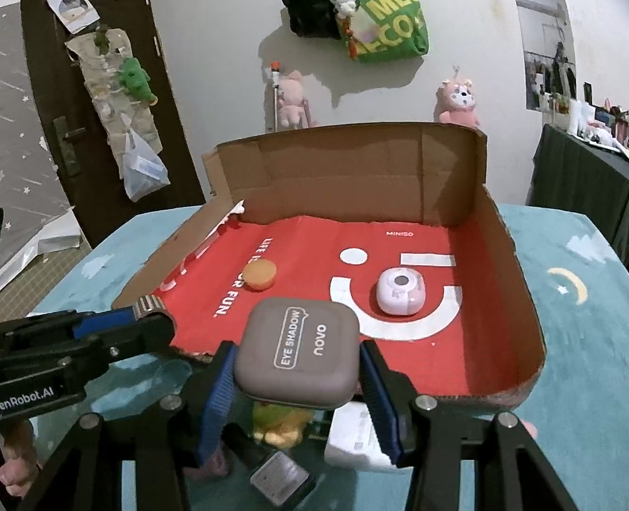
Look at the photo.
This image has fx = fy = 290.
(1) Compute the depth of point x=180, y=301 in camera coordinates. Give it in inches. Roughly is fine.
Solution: I'd estimate 12 inches.
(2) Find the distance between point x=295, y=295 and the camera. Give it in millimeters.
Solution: 297 millimeters from the camera.
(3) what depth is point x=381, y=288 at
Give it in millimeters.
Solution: 258 millimeters.
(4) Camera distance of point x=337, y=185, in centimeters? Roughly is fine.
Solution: Its depth is about 38 centimeters.
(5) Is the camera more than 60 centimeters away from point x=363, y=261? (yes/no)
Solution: no
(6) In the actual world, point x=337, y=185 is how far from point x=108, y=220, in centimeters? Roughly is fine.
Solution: Estimated: 111 centimeters.
